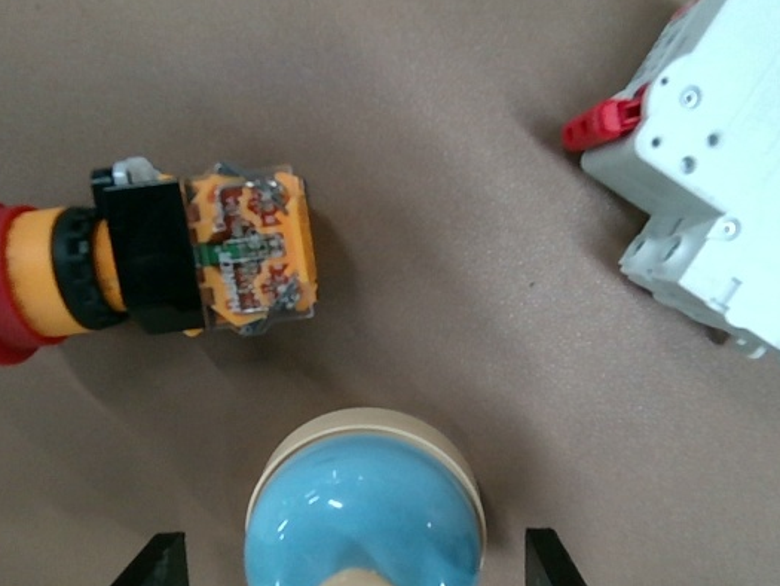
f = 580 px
If the image were rotated 90 degrees clockwise, would the red-and-orange push button at (125, 262) be below or above the white circuit breaker at (755, 225)?
Answer:
above
To move the white circuit breaker at (755, 225) away from the middle of the image, do I slide it left or right?
Answer:
right
If a plan requires the red-and-orange push button at (125, 262) to be right of the gripper in the camera view, is that requirement met?
Answer:
no
